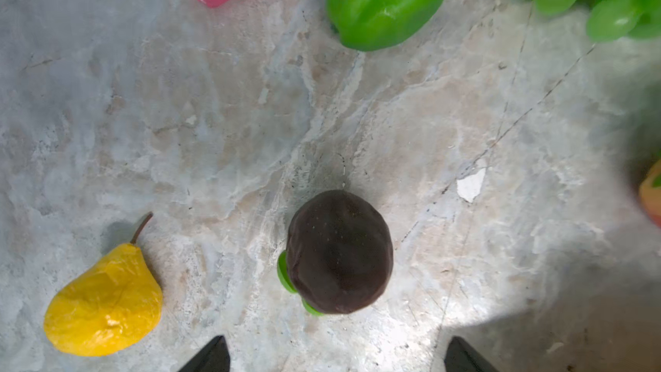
Operator: After exchanging the two side halves of this picture, would the right half contain the crinkled yellow pear?
1) no
2) yes
Robot: 2)
Operator: Setting something down next to the round dark-brown fruit at (339, 251) but not between the crinkled yellow pear and the round dark-brown fruit at (339, 251), which side of the round dark-brown fruit at (339, 251) should it go, right or left?
1) left
2) right
Robot: 2)
